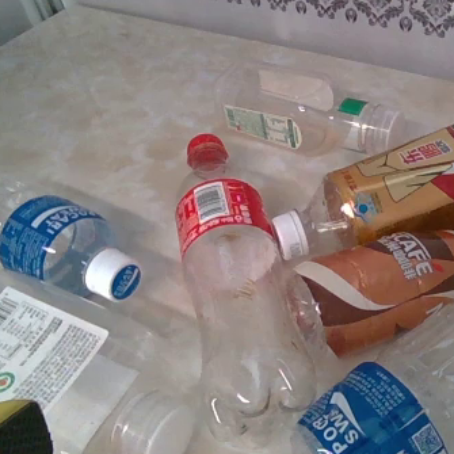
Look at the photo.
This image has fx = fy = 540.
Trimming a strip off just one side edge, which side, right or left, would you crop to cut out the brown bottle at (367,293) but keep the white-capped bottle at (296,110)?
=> Right.
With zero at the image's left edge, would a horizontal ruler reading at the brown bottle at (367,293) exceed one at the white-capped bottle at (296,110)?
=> Yes.
